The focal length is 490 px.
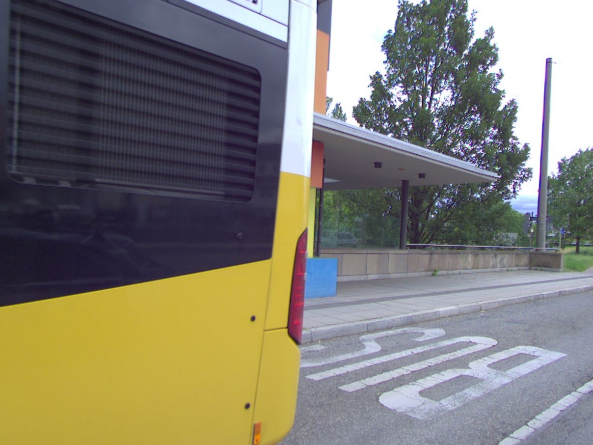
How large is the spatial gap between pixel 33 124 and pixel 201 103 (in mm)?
756

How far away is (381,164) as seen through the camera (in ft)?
43.0

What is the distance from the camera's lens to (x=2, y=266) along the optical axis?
5.14 ft

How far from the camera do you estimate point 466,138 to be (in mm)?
23519

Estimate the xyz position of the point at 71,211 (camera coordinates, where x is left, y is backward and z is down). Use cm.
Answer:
(81, -174, -4)

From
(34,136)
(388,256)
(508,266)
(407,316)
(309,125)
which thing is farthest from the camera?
(508,266)

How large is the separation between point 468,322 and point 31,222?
27.3ft

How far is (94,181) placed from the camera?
6.13 ft

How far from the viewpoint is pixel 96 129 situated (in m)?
1.94

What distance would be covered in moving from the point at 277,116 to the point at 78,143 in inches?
38.7

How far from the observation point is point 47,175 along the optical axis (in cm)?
181

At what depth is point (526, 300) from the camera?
1212 centimetres

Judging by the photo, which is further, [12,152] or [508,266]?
[508,266]

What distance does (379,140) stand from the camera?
10935 mm

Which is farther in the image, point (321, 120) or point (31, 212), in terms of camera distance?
point (321, 120)

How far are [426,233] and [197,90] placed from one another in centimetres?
2717

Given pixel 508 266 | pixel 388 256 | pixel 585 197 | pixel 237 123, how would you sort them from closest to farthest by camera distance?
pixel 237 123, pixel 388 256, pixel 508 266, pixel 585 197

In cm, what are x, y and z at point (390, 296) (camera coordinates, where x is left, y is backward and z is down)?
(-198, -1024, 150)

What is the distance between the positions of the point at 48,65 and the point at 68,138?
265 millimetres

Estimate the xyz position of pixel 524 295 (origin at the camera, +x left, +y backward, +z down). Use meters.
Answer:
(-5.65, -12.27, 1.75)

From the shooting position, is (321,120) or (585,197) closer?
(321,120)

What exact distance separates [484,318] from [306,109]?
786cm

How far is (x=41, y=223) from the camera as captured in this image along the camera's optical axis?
1692 mm
